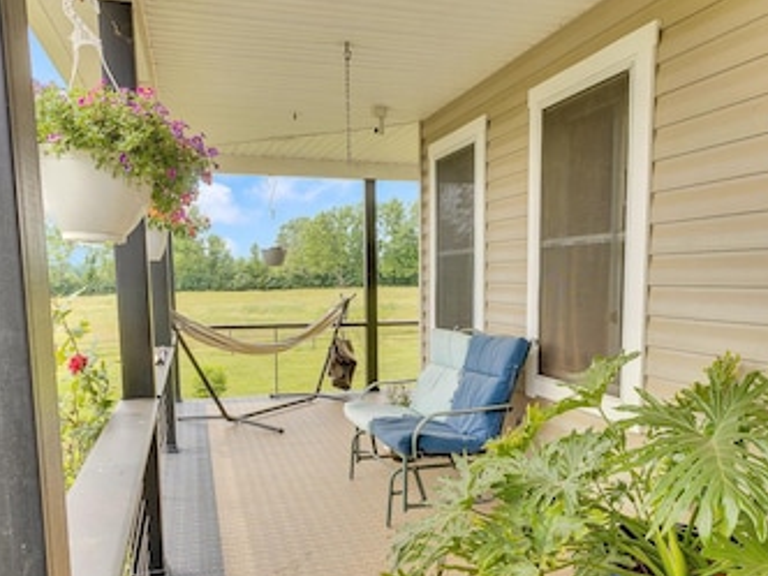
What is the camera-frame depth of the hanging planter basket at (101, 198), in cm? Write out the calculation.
Edge pixels: (42, 196), (149, 196)
Actual span parallel to the image plane ≈ 23.7 cm
Span in the image = 149 − 42 = 107 px
Focal length ≈ 670 px
Depth = focal length × actual span ÷ span in the image = 670 × 23.7 ÷ 107 = 148.4 cm
